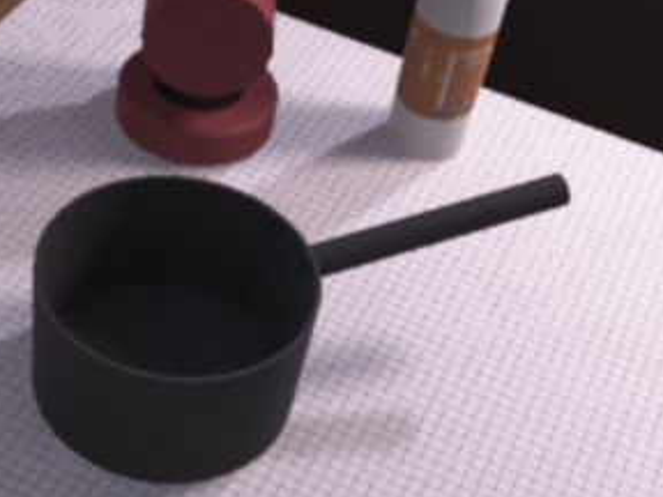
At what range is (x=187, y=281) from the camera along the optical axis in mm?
964

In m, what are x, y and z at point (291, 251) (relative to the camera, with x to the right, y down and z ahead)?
(-0.025, 0.002, 0.898)

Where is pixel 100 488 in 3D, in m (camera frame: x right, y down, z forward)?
(-0.134, 0.140, 0.841)

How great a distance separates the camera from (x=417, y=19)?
1.047 metres

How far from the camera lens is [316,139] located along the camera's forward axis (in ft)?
3.636

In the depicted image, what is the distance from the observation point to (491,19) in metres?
1.031

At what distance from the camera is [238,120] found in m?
1.053

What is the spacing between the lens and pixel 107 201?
0.896 meters

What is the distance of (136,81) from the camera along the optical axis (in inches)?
41.97

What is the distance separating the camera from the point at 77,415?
0.831 m

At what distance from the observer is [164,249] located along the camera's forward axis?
3.098 ft
